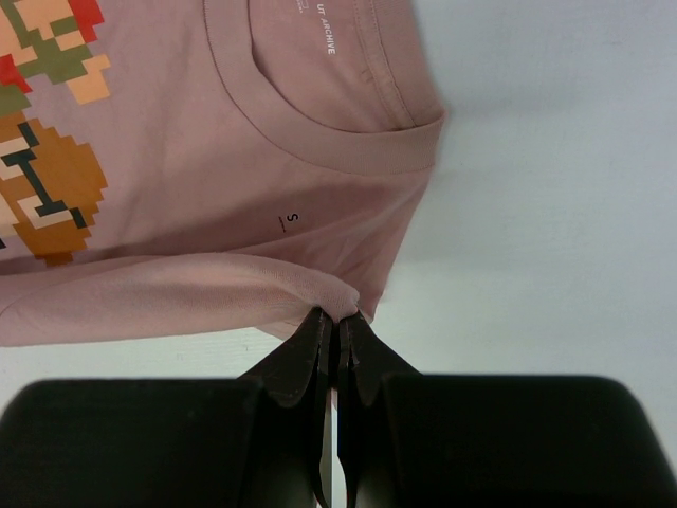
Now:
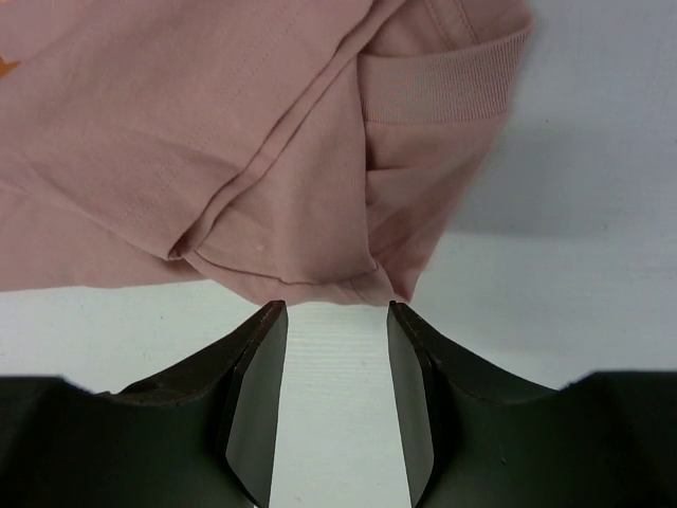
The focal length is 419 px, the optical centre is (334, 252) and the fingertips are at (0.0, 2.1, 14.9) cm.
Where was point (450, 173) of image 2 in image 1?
[395, 212]
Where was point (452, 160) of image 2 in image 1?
[397, 202]
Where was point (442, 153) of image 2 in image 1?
[390, 196]
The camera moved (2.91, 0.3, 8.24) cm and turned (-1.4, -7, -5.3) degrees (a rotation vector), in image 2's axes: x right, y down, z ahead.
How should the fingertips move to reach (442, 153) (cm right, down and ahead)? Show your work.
Same point in image 1: (390, 196)
Lens distortion: small
Corrected for the turn = (390, 196) rotated by (1.4, 7, 5.3) degrees = (449, 192)
Parallax in y = 192 - 153 = 39 px
Pixels from centre = 192 - 252 = -60 px
Depth = (focal length * move down - pixels from centre * move ahead) / parallax = (419 * 0.3 - (-60) * 8.24) / 39 = (125.7 - (-494.4)) / 39 = 620.1 / 39 = 15.9 cm
Right of the camera = (x - centre x) * depth / focal length = (442 - 334) * 15.9 / 419 = 4.1 cm
Down from the camera = (y - centre y) * depth / focal length = (153 - 252) * 15.9 / 419 = -3.8 cm
Offset = (right, down, depth) - fingertips = (4.1, -3.8, 15.9) - (0.0, 2.1, 14.9) = (4.1, -5.9, 1.0) cm
Between the fingers? no
